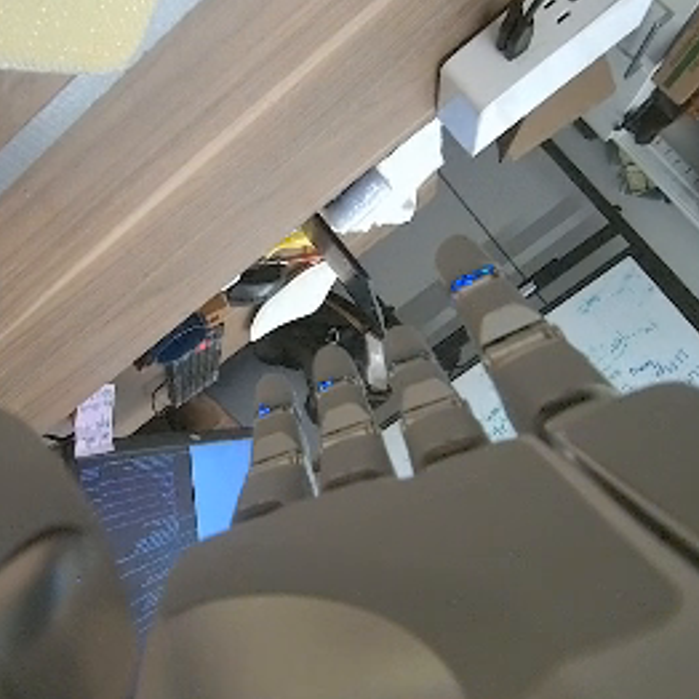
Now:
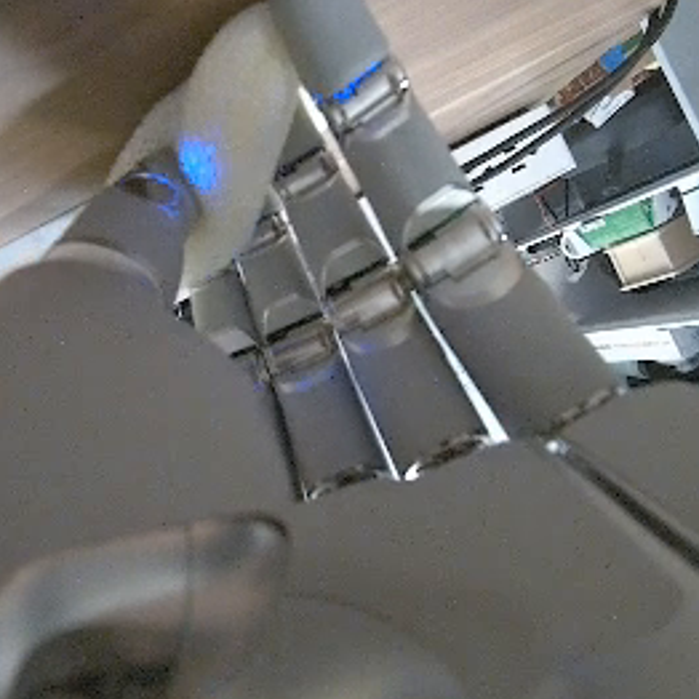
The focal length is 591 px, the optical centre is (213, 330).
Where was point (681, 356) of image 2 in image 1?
out of view
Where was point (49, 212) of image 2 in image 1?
hidden
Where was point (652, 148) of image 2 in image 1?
out of view
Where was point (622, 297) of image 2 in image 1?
out of view
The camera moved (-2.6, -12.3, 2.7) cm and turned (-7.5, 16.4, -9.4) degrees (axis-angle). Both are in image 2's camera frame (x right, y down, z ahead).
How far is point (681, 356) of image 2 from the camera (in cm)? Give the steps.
In image 1: out of view, so can't triangulate
Depth by eye ≈ 157.9 cm
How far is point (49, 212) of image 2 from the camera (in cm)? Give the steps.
In image 1: hidden, so can't triangulate
Depth by eye ≈ 17.0 cm
